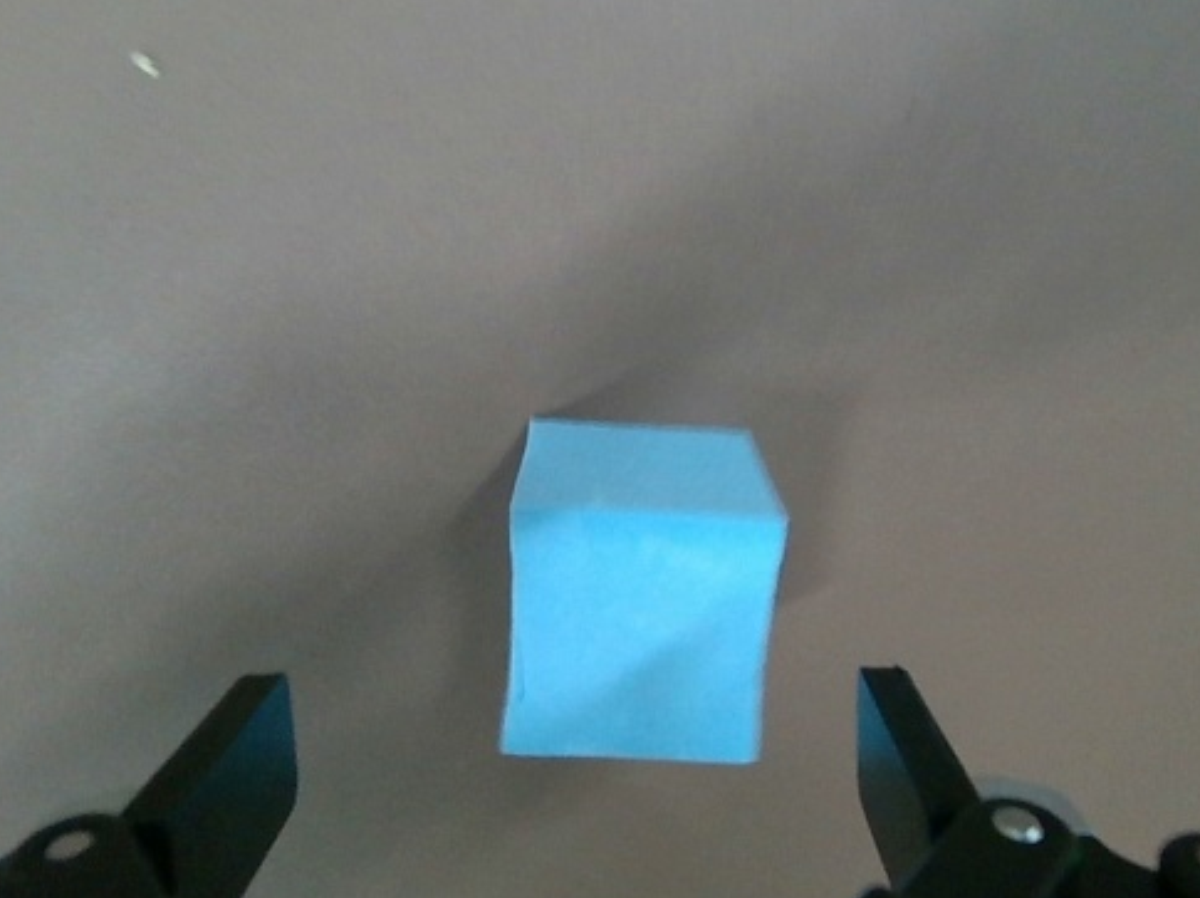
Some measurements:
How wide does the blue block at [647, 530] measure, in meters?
Looks like 0.052 m.
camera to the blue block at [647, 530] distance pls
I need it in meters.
0.188 m.
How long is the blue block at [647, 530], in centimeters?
Estimated 7.7 cm.
